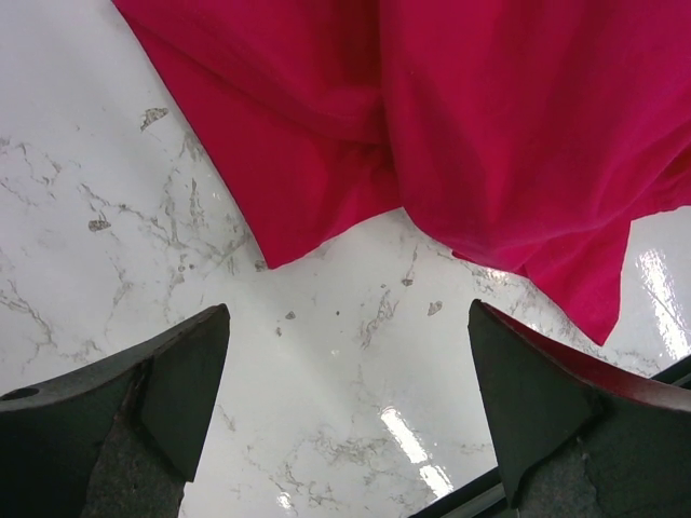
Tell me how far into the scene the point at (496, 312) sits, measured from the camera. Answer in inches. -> 5.2 in
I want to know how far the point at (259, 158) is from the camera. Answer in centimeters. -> 21.2 cm
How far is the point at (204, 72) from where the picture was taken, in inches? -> 7.7 in
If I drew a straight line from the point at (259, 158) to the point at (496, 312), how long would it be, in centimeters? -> 13.8 cm
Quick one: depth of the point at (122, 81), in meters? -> 0.196 m
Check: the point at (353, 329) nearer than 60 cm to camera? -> yes
